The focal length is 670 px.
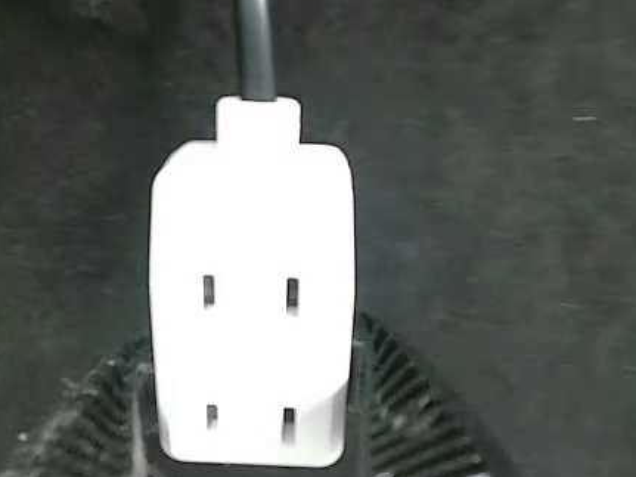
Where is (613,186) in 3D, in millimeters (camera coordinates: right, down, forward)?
(66, -11, 153)

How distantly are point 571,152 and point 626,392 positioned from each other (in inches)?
2.71

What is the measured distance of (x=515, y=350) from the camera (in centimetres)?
16.0

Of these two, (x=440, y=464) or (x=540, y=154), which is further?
(x=540, y=154)

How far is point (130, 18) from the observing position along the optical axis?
113 millimetres

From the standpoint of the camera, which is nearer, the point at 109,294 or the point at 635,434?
the point at 109,294

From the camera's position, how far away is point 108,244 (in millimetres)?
123

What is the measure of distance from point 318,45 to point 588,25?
57 millimetres

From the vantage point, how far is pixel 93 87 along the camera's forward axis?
0.114 m

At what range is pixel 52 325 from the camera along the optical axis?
0.125m

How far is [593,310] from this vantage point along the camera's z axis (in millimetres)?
163

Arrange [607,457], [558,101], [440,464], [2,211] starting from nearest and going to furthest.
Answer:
1. [440,464]
2. [2,211]
3. [558,101]
4. [607,457]

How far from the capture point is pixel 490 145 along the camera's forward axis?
141 mm

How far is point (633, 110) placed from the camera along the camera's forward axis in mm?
148

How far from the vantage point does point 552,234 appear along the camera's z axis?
153 mm

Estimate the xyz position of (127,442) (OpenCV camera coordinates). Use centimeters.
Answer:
(-2.8, 3.0, 9.6)

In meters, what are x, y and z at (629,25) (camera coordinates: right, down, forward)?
(0.064, -0.044, 0.141)

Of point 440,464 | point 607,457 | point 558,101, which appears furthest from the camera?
point 607,457

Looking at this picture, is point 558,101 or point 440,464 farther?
point 558,101

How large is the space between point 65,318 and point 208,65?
0.054 metres

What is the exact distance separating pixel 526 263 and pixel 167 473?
0.092 m

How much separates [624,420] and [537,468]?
27 millimetres

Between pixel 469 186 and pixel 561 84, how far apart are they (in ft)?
0.091
